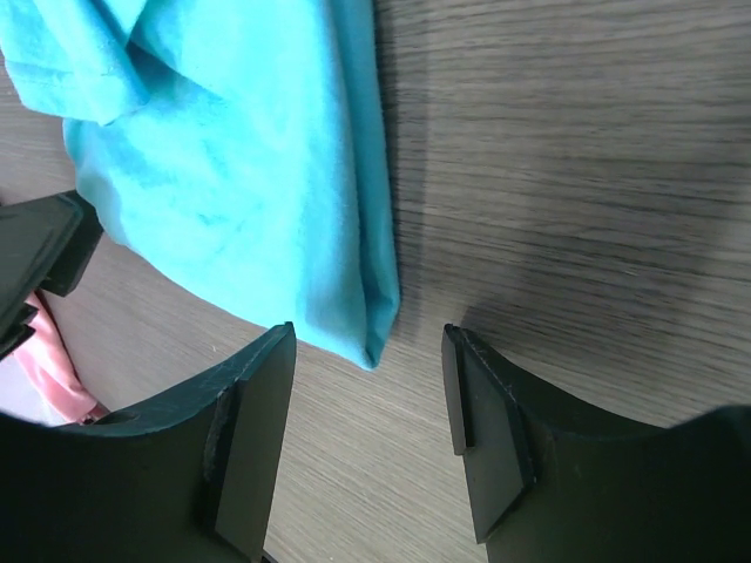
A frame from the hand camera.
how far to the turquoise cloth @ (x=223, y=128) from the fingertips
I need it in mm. approximately 90 millimetres
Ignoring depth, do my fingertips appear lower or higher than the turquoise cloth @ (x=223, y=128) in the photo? lower
